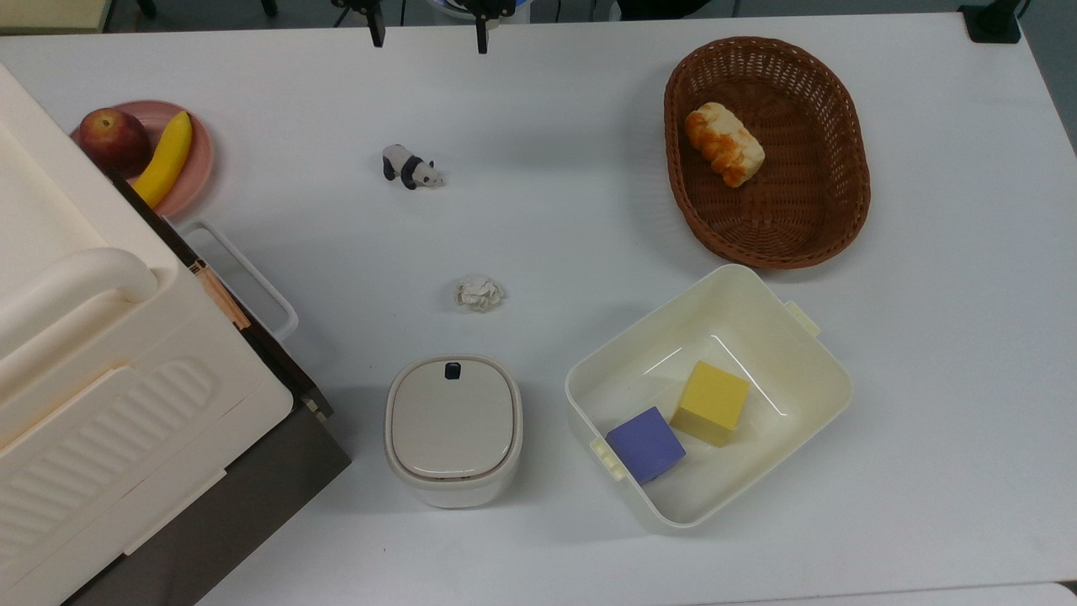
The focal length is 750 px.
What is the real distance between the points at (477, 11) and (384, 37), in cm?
10.0
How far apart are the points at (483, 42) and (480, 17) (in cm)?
2.9
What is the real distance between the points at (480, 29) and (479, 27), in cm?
0.3
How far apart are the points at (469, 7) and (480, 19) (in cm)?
1.5
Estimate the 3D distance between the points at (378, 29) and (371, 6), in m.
0.028
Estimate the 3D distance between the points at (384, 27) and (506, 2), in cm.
12.5
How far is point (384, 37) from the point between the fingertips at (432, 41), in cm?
4.3
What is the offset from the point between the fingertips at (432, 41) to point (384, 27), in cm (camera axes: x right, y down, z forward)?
-4.2, -1.1, -0.4
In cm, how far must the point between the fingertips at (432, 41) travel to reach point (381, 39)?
4.4
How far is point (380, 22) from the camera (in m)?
0.654
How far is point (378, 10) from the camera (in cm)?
64.3
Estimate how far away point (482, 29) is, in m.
0.636
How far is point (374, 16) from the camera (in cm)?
63.3
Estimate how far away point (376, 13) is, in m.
0.636
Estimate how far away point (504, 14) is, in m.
0.616
